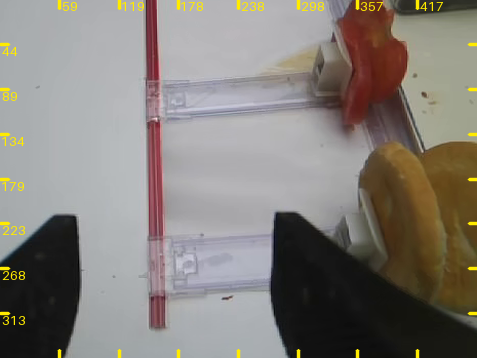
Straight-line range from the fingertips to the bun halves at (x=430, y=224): 16.7 cm.
